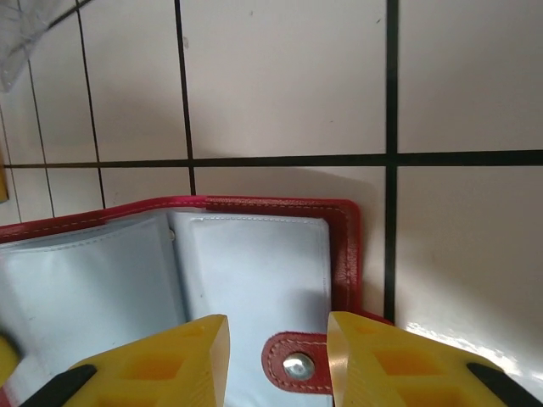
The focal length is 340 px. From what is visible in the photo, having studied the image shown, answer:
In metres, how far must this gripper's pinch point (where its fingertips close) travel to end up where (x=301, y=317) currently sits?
0.035

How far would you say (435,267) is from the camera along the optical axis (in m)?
0.103

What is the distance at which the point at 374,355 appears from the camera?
6.7 centimetres

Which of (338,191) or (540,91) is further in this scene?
(338,191)

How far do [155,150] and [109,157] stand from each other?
0.172 ft

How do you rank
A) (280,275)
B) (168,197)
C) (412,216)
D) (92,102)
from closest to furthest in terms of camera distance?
(412,216)
(280,275)
(168,197)
(92,102)

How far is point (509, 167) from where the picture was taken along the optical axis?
87 millimetres

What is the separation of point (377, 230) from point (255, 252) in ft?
0.154

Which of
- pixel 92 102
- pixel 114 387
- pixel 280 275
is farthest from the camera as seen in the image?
pixel 92 102

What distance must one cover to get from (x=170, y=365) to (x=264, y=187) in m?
0.083

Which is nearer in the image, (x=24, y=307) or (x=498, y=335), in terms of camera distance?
(x=498, y=335)

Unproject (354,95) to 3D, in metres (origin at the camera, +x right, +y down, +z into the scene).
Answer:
(0.027, -0.037, 0.110)

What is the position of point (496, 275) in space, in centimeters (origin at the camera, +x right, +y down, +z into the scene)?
(6.3, 1.9, 9.3)

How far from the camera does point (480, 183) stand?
92mm

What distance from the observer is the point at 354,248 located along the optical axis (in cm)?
11.6

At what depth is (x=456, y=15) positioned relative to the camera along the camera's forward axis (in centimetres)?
8.9

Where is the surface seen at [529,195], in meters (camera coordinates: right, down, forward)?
(0.067, -0.003, 0.085)

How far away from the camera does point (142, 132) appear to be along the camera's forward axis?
18.9 cm

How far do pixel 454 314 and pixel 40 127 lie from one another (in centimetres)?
32.8

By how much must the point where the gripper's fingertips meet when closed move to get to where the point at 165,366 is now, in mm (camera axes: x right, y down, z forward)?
(-25, 0, -22)

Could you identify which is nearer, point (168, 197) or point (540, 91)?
point (540, 91)

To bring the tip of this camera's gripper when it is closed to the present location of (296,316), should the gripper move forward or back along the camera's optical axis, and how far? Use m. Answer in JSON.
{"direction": "forward", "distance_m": 0.035}

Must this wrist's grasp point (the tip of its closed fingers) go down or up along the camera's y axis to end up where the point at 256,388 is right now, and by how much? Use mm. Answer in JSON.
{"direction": "down", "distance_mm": 48}

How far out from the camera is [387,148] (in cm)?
10.6

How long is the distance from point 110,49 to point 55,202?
0.523ft

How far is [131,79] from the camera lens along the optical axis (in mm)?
188

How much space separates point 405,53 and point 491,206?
0.164 feet
